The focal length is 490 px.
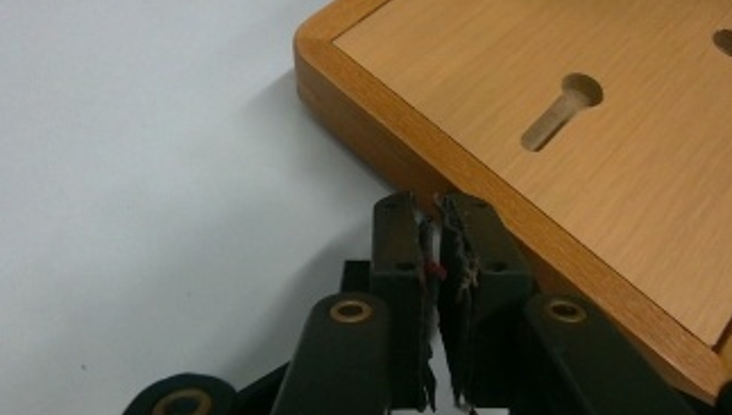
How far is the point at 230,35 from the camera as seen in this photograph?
14.8 centimetres

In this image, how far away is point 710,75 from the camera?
11.9 centimetres

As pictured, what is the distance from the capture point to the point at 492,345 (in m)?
0.066

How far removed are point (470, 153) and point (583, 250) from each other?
31 millimetres

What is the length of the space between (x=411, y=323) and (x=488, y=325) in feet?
0.034

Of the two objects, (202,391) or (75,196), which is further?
(75,196)

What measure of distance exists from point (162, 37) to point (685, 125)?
0.467 ft

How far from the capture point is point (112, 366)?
0.346 ft

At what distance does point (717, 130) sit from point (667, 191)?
24 mm

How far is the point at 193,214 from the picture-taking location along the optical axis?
0.122 meters

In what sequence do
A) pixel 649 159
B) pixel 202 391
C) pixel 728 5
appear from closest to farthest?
pixel 202 391, pixel 649 159, pixel 728 5

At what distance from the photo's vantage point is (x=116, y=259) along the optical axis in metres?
0.116

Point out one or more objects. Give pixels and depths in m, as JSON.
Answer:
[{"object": "board", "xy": [640, 173], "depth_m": 0.106}]

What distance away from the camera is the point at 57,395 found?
103 millimetres

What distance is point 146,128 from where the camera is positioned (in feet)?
0.436

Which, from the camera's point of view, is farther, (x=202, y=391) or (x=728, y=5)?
(x=728, y=5)

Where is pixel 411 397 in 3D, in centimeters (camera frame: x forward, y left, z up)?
(6.9, -0.6, -2.7)

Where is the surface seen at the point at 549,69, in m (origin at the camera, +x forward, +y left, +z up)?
(0.118, -0.045, 0.034)
